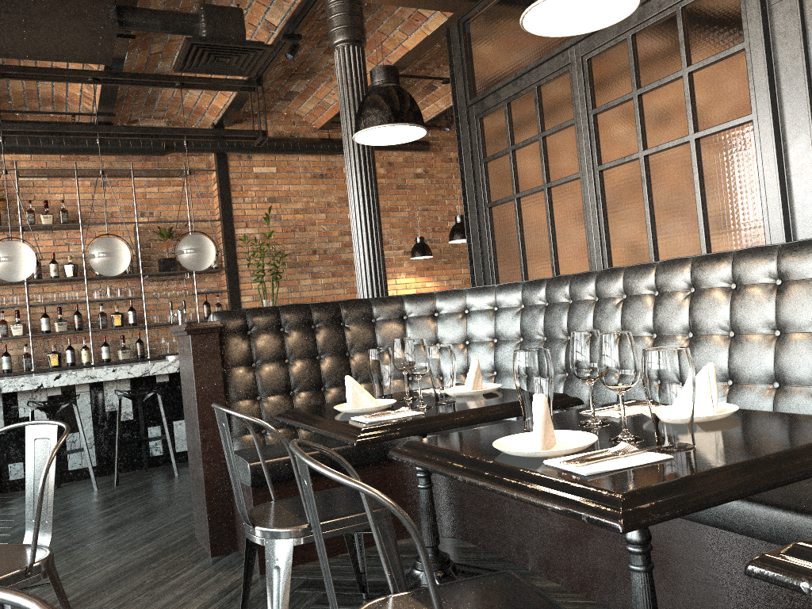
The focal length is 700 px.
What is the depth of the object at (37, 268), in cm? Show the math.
Endpoints: (39, 257), (36, 279)
True size ≈ 24.3 cm
Size in the image = √((39 - 36)² + (279 - 257)²) = 22 px
Distance from the camera = focal length × true size / size in the image = 700 × 24.3 / 22 = 773.2 cm
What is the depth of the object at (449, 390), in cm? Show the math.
Endpoints: (412, 384), (464, 388)
True size ≈ 22.3 cm
Size in the image = √((464 - 412)² + (388 - 384)²) = 52 px
Distance from the camera = focal length × true size / size in the image = 700 × 22.3 / 52 = 300.2 cm
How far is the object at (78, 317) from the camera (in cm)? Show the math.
Endpoints: (77, 304), (78, 331)
True size ≈ 28.7 cm
Size in the image = √((78 - 77)² + (331 - 304)²) = 27 px
Distance from the camera = focal length × true size / size in the image = 700 × 28.7 / 27 = 744.1 cm
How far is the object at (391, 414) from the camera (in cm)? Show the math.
Endpoints: (352, 421), (420, 411)
True size ≈ 23.0 cm
Size in the image = √((420 - 352)² + (421 - 411)²) = 69 px
Distance from the camera = focal length × true size / size in the image = 700 × 23.0 / 69 = 233.3 cm
